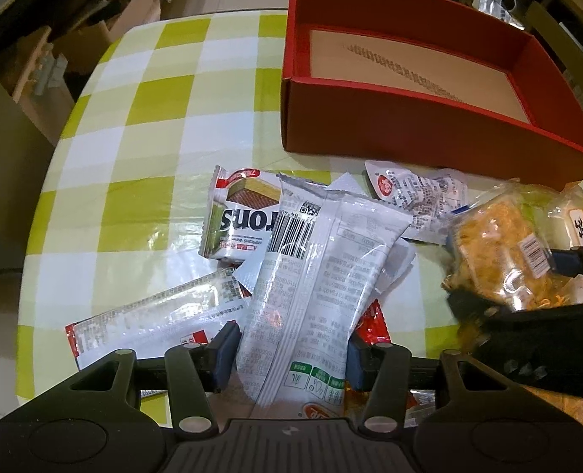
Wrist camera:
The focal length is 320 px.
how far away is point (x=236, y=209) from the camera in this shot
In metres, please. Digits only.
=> 0.183
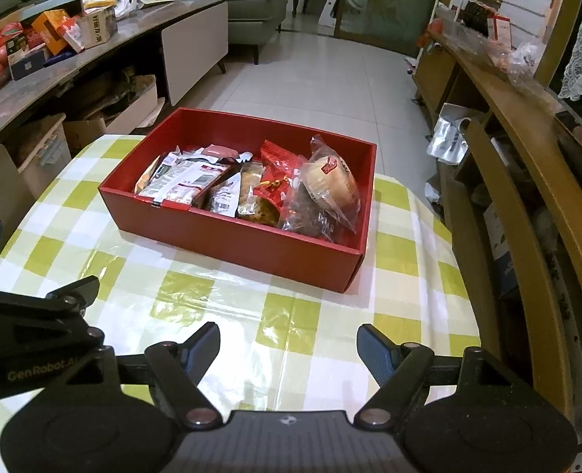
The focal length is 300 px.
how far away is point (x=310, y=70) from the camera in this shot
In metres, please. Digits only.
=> 1.346
